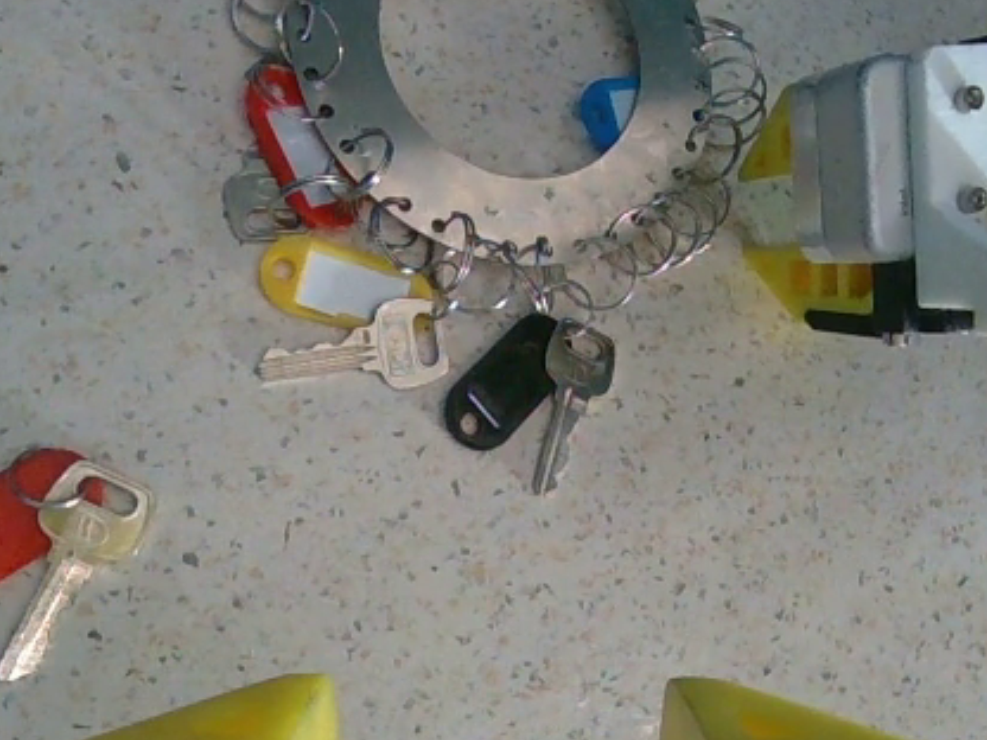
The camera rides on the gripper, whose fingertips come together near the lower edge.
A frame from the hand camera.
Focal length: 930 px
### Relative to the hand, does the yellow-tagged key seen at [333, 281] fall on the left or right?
left

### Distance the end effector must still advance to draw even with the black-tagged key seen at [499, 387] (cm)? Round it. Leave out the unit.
17

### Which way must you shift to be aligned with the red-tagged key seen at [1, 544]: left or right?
left

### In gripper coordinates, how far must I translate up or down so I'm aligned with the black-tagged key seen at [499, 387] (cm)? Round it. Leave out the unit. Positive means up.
-5

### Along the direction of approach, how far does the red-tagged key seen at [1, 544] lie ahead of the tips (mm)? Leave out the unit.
104

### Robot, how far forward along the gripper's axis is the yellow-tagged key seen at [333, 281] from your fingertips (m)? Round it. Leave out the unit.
0.17

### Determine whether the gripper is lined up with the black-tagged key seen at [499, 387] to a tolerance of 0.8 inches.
no

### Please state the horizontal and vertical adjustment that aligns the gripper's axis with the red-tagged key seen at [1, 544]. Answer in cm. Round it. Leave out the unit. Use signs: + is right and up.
-12, -6

